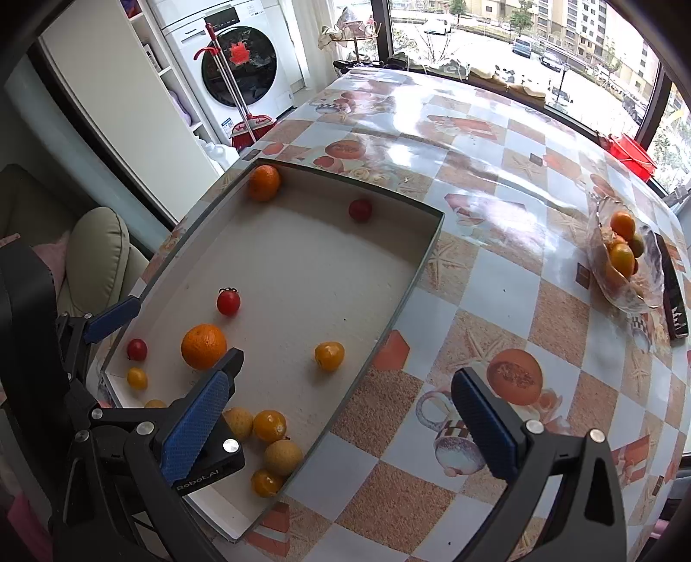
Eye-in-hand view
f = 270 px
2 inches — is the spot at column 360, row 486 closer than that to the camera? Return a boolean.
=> False
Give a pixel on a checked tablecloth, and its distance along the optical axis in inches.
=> column 496, row 276, 8 inches
